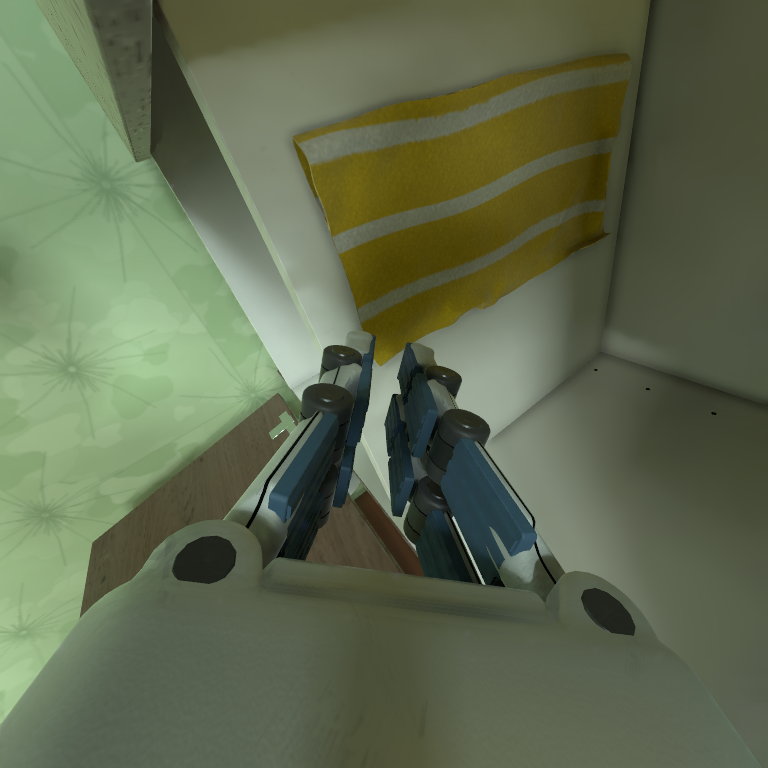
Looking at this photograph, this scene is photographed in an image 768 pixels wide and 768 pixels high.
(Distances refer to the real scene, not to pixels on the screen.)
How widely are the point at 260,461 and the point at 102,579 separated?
28.4 centimetres

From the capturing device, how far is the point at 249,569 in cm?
4.6

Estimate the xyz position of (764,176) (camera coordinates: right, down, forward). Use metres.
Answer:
(0.311, -0.169, 0.271)

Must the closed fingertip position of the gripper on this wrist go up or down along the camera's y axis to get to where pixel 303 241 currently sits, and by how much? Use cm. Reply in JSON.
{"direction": "up", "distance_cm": 9.5}

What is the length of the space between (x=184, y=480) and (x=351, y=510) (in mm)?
356

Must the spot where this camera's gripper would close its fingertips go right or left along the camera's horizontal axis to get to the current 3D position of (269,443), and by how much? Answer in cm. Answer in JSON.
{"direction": "left", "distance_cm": 18.6}

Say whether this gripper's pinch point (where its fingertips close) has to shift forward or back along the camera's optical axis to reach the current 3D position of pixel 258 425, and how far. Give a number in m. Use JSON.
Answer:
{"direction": "forward", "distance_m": 0.444}

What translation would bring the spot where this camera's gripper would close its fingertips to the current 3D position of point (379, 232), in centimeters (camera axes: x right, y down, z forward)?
(-0.2, -11.0, 7.6)

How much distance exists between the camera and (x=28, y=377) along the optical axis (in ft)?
1.645

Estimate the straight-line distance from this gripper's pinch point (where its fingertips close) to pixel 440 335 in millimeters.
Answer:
165

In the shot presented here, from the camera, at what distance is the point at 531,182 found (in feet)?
0.913

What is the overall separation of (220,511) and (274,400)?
211 mm

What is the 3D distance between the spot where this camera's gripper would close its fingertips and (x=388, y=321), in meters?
0.123

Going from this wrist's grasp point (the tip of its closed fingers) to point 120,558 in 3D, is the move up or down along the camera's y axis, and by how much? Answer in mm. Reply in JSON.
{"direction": "down", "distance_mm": 261}

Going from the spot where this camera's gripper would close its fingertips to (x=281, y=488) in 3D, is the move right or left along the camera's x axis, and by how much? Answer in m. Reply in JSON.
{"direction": "left", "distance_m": 0.018}

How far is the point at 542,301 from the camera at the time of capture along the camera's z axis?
1.173ft

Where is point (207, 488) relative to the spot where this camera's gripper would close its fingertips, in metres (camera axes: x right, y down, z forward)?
(-0.283, 0.161, 0.386)

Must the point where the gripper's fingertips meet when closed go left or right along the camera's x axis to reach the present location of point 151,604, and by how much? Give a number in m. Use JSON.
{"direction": "left", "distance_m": 0.025}

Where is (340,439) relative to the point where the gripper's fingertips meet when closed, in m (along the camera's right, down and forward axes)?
(-0.011, 0.008, -0.053)

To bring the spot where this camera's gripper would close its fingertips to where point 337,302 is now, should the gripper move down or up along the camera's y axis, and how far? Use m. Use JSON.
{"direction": "up", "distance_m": 0.065}
